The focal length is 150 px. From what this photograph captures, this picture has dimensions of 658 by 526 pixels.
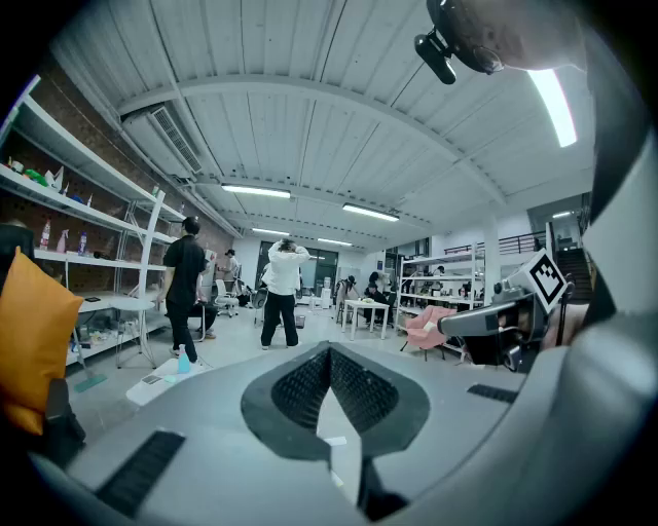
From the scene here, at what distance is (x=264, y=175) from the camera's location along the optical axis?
2.496 meters

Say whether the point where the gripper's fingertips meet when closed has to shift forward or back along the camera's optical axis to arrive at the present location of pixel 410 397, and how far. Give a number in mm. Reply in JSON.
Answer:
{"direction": "back", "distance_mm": 64}

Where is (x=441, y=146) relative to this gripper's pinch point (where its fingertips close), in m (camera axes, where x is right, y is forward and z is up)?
(1.292, 1.153, 1.433)

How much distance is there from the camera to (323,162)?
2.136 m

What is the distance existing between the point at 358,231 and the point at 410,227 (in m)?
1.671

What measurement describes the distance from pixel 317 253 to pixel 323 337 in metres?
3.458

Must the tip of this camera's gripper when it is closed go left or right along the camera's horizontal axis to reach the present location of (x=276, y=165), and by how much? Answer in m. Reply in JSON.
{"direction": "left", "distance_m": 0.859}

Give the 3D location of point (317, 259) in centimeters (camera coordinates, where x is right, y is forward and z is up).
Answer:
(-38.2, 579.3, 29.1)

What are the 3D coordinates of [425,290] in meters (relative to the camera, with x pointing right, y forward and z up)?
(2.406, 3.442, -0.569)

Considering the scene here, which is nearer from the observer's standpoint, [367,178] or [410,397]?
[410,397]

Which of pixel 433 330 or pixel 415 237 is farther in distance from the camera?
pixel 415 237

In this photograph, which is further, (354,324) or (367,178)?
(354,324)

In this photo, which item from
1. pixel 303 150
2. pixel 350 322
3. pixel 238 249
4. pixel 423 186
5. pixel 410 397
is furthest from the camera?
pixel 238 249

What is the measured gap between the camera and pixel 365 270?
584.5cm

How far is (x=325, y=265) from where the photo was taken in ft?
19.045

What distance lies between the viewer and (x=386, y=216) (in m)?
2.927

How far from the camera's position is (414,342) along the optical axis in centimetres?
216.9

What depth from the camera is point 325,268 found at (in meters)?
5.799

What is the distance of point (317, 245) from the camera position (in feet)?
18.675

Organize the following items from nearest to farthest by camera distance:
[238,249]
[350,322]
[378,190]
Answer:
1. [378,190]
2. [350,322]
3. [238,249]

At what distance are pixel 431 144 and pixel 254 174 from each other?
2.787 m

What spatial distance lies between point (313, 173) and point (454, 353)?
407.4cm

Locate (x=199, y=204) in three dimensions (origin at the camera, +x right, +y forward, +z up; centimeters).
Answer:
(-290.9, 282.7, 142.8)

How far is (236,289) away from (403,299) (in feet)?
15.266

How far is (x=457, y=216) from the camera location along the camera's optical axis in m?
2.951

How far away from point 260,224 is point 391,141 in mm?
4609

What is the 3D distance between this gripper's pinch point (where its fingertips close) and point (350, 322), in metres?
4.461
